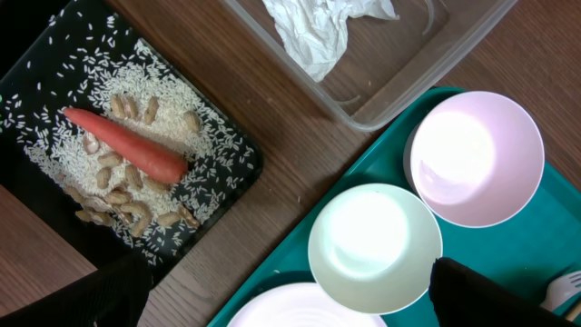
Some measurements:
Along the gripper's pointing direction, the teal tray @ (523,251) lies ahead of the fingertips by seventeen centimetres.
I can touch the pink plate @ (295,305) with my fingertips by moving zero centimetres to the right, nineteen centimetres down and fourteen centimetres forward.
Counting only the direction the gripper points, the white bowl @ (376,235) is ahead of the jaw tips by sixteen centimetres.
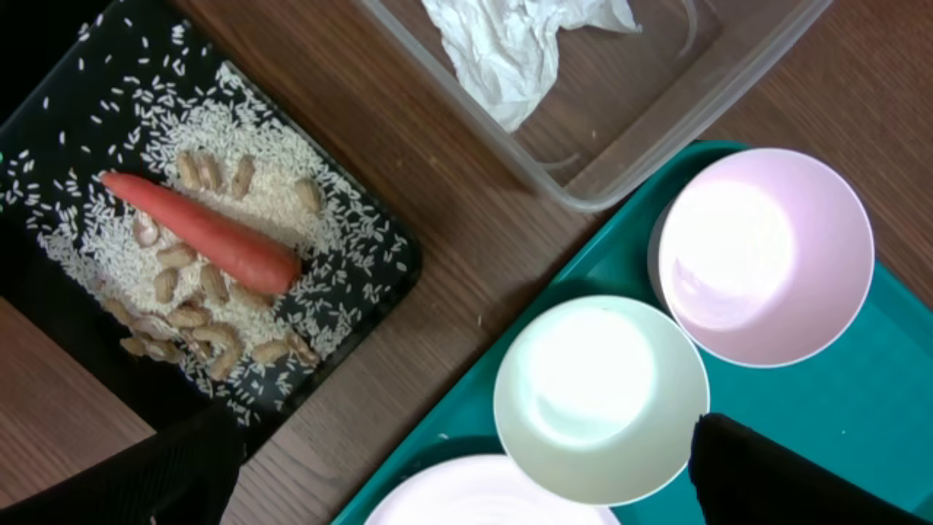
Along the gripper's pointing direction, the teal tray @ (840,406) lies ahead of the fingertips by seventeen centimetres.
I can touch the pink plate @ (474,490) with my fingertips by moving zero centimetres to the right, nineteen centimetres down and fourteen centimetres forward.
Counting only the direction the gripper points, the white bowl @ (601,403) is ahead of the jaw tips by sixteen centimetres.
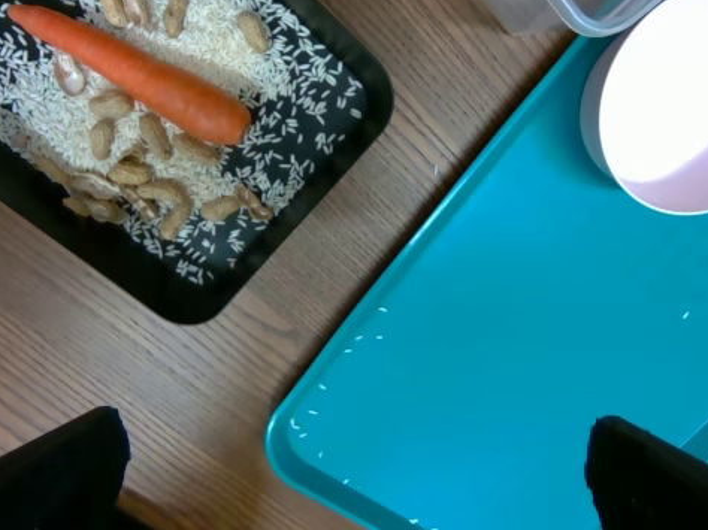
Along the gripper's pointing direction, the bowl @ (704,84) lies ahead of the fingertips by twenty-three centimetres.
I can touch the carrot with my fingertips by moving nine centimetres to the left, three centimetres up and twenty centimetres forward.
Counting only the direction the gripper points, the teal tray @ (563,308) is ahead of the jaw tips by twenty-two centimetres.
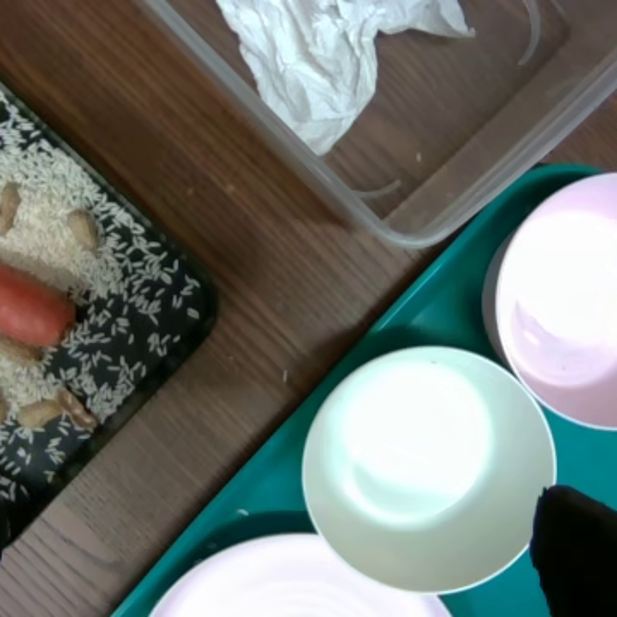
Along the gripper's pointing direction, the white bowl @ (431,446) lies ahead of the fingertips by sixteen centimetres.
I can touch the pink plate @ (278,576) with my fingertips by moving zero centimetres to the right, nineteen centimetres down and fourteen centimetres forward.
